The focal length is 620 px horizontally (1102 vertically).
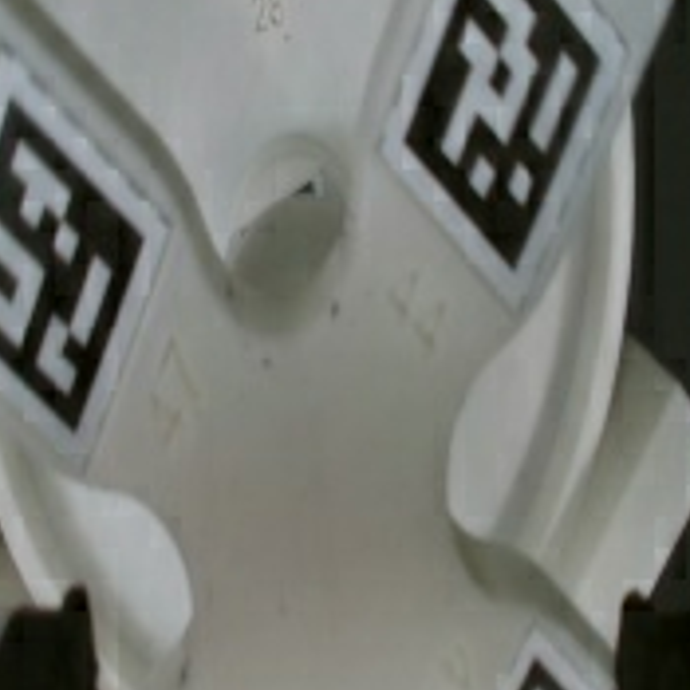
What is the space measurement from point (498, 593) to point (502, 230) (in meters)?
0.03

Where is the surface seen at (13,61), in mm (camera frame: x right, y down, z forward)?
(-42, -20, 77)

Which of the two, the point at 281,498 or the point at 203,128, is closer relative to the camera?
the point at 281,498

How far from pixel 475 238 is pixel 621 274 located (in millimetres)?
124

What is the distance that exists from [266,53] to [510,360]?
97 mm

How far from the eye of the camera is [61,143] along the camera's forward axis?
7.9 centimetres

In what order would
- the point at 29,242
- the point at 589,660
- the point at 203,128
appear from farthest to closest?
the point at 203,128 → the point at 589,660 → the point at 29,242

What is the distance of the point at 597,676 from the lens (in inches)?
4.06

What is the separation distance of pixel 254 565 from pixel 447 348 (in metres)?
0.03

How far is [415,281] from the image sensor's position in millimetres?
87

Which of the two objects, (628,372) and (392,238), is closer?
(392,238)

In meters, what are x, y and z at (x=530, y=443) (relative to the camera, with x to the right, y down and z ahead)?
(0.062, 0.019, 0.213)

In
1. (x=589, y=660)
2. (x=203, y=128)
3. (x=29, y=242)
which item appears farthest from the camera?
(x=203, y=128)

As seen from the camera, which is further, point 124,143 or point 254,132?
point 254,132

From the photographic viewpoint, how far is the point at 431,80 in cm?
8.3

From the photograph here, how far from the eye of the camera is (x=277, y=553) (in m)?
0.09

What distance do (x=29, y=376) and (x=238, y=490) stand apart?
0.03 m

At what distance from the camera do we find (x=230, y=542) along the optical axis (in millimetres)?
90

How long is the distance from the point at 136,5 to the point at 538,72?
131 mm

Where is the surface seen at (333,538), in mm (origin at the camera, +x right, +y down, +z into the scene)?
(-2, 16, 92)

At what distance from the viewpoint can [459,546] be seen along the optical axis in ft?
0.32

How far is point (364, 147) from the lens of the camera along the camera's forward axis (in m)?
0.08

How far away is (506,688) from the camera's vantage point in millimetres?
101
